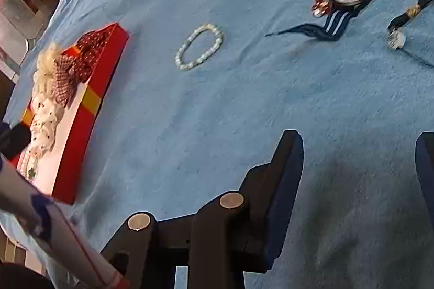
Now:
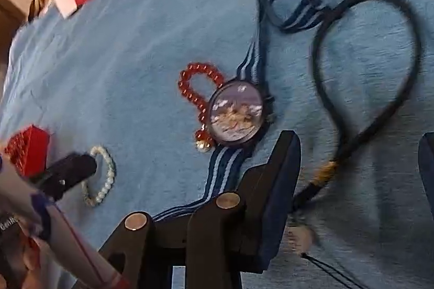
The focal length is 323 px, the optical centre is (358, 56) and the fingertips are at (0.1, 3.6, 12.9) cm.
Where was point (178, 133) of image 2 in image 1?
[293, 9]
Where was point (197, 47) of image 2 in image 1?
out of view
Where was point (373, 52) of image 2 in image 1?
out of view
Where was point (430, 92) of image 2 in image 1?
out of view
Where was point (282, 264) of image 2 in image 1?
[382, 58]
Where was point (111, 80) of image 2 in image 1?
out of view
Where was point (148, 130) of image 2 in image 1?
[262, 11]
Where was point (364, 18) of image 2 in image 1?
out of view
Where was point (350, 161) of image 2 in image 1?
[426, 8]
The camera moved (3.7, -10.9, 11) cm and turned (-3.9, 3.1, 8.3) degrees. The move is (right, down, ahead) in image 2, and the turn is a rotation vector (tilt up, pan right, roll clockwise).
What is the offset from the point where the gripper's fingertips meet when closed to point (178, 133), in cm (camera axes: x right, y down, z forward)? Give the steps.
Same point in image 1: (293, 9)
Lens distortion: too large to triangulate
Depth ~ 19.1 cm
Right of the camera ~ -12.3 cm
Down from the camera ~ 5.2 cm
From the fingertips = (right, down, depth) - fingertips = (-12.3, 5.2, 19.1) - (0.1, 3.6, 12.9) = (-12.4, 1.6, 6.2) cm
Between the fingers? no
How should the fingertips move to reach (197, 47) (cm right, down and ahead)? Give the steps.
Same point in image 1: out of view, so can't triangulate
Depth ~ 22.2 cm
Right of the camera ~ -12.2 cm
Down from the camera ~ -0.6 cm
From the fingertips = (right, down, depth) - fingertips = (-12.2, -0.6, 22.2) - (0.1, 3.6, 12.9) = (-12.3, -4.2, 9.3) cm
Between the fingers? no
